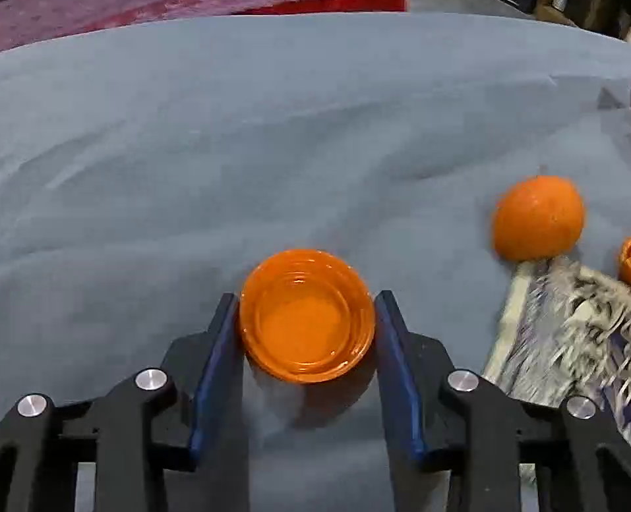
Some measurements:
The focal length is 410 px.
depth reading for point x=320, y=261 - 118 mm
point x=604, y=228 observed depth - 161 mm
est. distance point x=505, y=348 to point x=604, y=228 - 91 mm
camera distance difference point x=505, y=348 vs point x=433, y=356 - 39 mm
